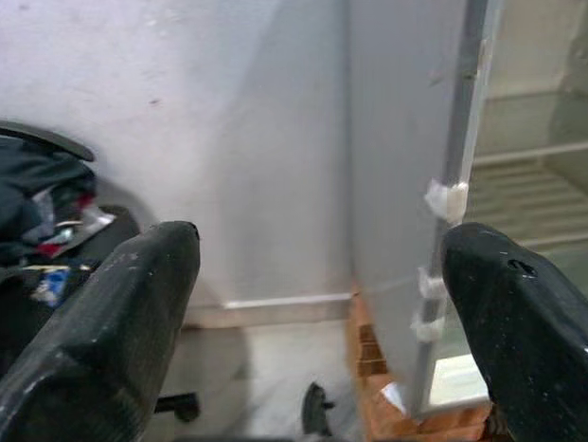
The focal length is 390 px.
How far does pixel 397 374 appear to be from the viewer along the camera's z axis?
68.2 centimetres

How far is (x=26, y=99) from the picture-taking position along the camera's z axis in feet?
2.56

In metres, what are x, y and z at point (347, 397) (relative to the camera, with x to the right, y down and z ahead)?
(0.127, 0.420, 0.914)

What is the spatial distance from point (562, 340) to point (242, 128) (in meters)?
0.81

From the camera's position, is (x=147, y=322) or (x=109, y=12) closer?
(x=147, y=322)

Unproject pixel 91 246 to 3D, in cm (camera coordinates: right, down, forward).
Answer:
(-35.9, 4.5, 68.4)

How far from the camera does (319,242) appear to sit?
966mm

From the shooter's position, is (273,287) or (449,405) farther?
(273,287)

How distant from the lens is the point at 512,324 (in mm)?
71

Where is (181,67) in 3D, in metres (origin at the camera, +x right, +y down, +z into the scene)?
(-0.221, -0.299, 0.757)

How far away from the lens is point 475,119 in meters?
0.36

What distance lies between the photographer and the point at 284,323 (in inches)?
43.26

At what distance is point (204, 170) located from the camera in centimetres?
87.2

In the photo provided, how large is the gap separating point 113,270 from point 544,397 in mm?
77

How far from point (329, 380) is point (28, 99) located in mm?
909

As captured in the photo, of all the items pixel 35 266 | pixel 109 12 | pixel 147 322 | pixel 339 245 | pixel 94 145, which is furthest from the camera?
pixel 339 245

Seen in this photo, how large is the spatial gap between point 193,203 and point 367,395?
1.881ft

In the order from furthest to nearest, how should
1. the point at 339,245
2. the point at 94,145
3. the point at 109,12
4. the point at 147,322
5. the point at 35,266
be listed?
the point at 339,245, the point at 94,145, the point at 109,12, the point at 35,266, the point at 147,322

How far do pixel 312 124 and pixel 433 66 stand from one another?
17.50 inches

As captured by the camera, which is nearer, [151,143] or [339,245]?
[151,143]

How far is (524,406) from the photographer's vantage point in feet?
0.23

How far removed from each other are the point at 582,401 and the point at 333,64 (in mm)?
780

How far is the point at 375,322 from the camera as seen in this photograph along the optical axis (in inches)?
31.51
